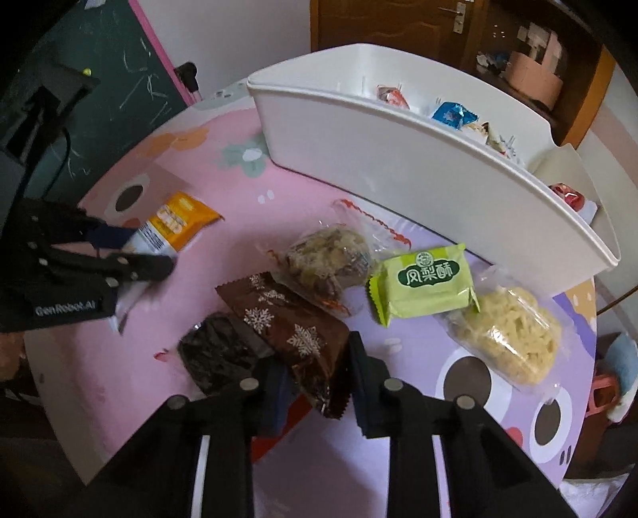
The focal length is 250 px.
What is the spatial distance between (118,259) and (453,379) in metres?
0.213

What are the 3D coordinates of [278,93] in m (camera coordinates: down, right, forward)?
(-0.120, -0.027, 0.128)

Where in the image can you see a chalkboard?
(99, 59)

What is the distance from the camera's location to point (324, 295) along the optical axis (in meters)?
0.119

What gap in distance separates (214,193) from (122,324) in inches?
5.33

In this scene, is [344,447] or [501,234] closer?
[344,447]

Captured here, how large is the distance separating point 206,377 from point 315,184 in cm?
16.4

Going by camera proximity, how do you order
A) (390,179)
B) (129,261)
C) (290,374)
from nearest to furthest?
1. (290,374)
2. (129,261)
3. (390,179)

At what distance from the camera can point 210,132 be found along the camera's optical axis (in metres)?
0.246

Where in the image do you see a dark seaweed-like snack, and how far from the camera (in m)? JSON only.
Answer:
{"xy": [219, 354], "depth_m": 0.112}

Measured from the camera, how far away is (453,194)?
0.427 feet

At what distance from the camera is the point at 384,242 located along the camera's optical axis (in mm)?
167

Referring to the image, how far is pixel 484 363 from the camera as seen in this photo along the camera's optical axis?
0.127 m

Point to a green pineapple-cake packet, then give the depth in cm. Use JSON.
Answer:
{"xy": [422, 283], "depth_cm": 13.0}

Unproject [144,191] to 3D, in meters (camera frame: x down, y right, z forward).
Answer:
(-0.089, -0.188, 0.202)

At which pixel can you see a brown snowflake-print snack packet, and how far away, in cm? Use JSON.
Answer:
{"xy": [287, 326], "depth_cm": 9.9}

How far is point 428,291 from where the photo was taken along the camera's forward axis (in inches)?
4.98

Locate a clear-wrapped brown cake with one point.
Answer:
[327, 262]

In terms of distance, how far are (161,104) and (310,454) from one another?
2.356 feet

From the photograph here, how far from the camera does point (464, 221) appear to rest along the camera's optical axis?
143 mm

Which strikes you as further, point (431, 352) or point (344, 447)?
point (431, 352)

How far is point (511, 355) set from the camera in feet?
0.347
